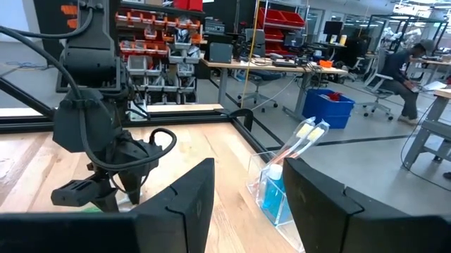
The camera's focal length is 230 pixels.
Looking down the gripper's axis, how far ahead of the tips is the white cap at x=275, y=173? 26.2cm
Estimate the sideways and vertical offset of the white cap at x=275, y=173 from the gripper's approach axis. Right: 7.7cm / down: 16.7cm
